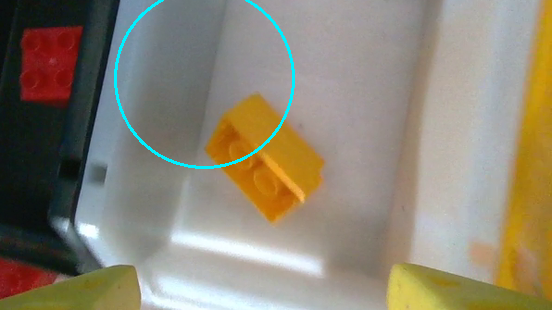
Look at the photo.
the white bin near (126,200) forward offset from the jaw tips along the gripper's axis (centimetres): 3.9
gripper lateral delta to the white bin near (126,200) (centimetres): left: 4.8
